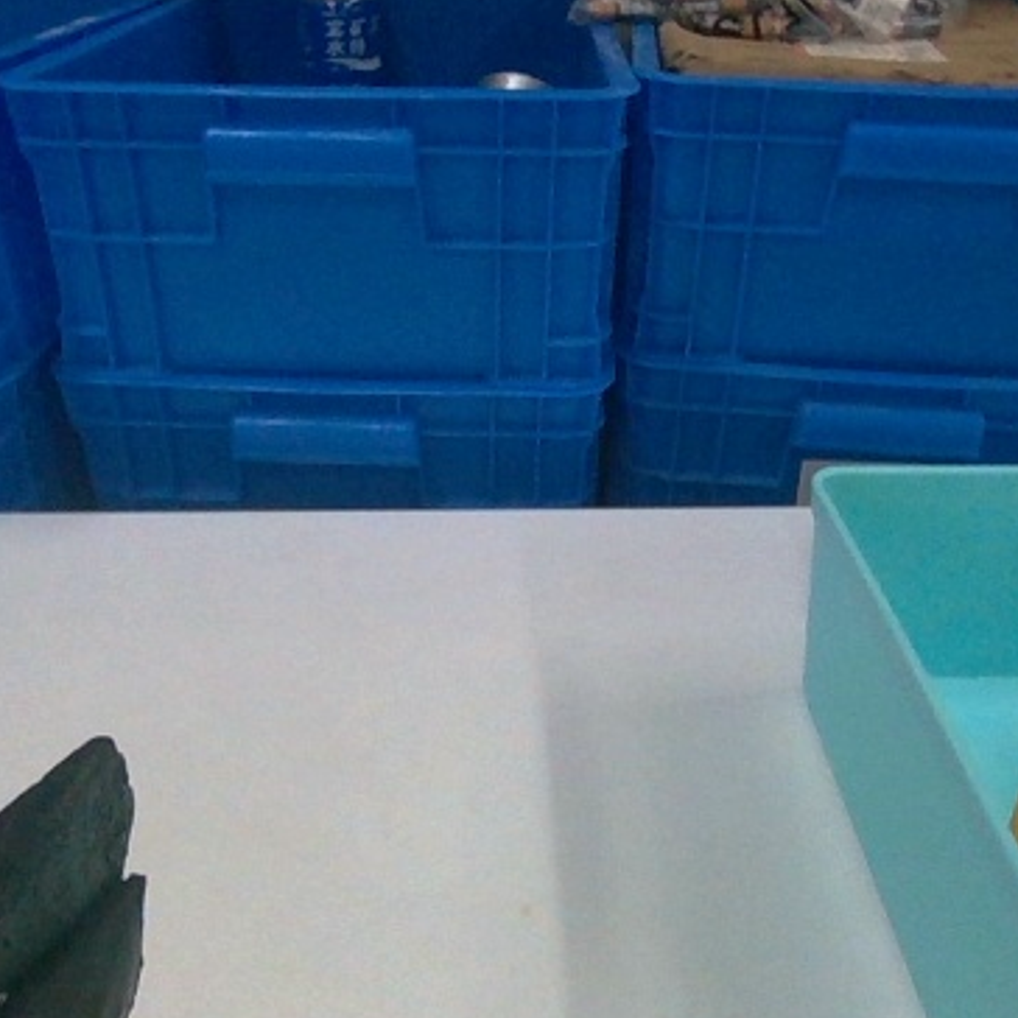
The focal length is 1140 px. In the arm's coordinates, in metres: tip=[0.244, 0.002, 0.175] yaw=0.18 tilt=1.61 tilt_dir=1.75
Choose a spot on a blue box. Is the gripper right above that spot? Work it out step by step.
Blue box: pixel (893, 641)
Going straight down, the gripper lands: below the picture
Offset right in the picture: about 0.112 m
Offset up in the picture: about 0.205 m
Picture right, in the arm's axes = (cos(yaw), sin(yaw)) = (cos(0.18), sin(0.18)) = (0.984, 0.179)
Picture up, in the arm's axes = (-sin(yaw), cos(yaw)) = (-0.179, 0.984)
Move = offset right * picture right + offset up * picture up = 0.112 * (0.984, 0.179) + 0.205 * (-0.179, 0.984) = (0.074, 0.222) m
Target = tip + move = (0.244, 0.002) + (0.074, 0.222) = (0.318, 0.224) m
Length of the move = sqrt(0.074^2 + 0.222^2) = 0.234 m
Lined up (within 0.02 m)? 0.234 >= 0.02, so no
